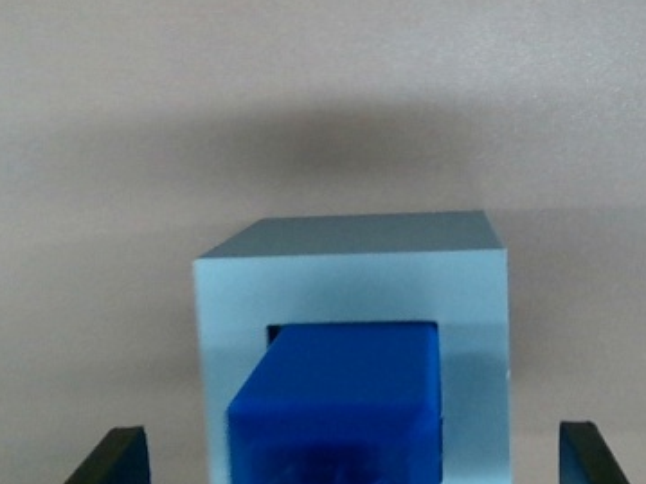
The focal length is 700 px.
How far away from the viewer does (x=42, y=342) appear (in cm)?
30.6

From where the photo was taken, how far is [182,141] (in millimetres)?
284

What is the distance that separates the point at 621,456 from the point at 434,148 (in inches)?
5.80

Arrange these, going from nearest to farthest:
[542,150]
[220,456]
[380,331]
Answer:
[380,331] → [220,456] → [542,150]

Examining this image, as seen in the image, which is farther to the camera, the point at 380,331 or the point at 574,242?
the point at 574,242

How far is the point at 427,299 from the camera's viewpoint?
0.200 meters

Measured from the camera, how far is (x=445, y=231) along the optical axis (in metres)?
0.232

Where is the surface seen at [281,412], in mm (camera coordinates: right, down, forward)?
(-8, 36, 155)

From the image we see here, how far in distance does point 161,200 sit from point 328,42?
0.093 m

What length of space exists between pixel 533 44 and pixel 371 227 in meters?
0.097

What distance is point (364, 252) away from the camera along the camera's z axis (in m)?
0.202

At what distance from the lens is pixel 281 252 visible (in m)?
0.210

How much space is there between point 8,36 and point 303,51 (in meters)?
0.120

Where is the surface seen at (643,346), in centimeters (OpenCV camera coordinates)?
(12.9, 4.2, 27.0)

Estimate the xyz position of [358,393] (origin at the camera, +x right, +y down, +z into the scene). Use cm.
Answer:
(0.8, 3.4, 15.9)

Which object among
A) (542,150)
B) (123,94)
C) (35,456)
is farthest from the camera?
(35,456)

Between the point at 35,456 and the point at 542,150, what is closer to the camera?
the point at 542,150

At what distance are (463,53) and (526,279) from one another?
94mm

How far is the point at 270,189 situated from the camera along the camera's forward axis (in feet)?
0.926

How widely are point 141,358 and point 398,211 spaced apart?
123mm

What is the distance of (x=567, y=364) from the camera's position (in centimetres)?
27.6

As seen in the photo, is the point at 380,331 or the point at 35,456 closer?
the point at 380,331

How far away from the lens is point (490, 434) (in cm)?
20.4
